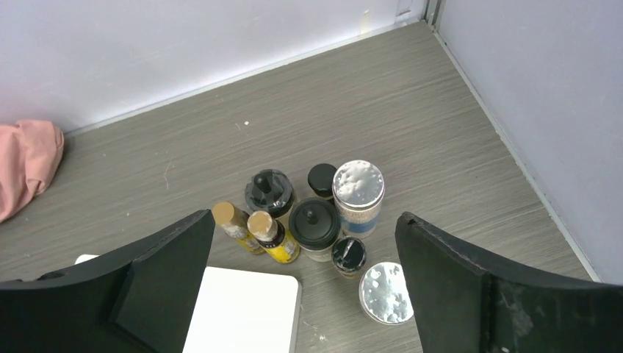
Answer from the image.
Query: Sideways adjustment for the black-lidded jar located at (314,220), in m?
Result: right 0.012 metres
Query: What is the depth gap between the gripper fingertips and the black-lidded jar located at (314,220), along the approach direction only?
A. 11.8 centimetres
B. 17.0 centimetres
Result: A
